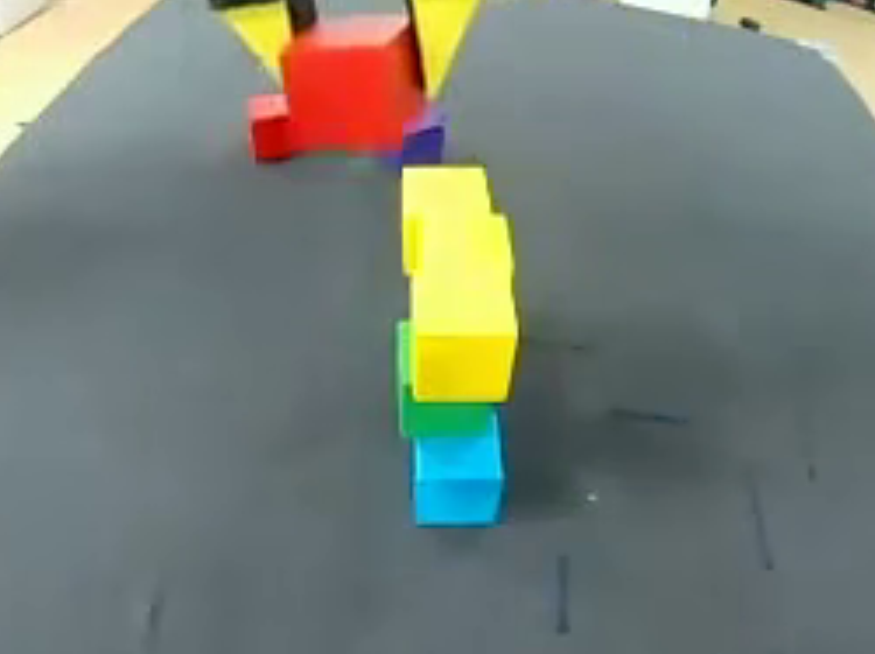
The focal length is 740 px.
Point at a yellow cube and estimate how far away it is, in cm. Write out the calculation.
Pixel: (463, 316)
Endpoints: (463, 264), (463, 400)
Apparent size = 400 - 264 = 136 px
Real size ~ 4.3 cm
Distance = focal length * real size / apparent size = 740 * 4.3 / 136 = 23.4 cm
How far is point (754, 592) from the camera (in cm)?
26.2
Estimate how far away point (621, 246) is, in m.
0.38
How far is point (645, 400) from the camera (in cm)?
31.8
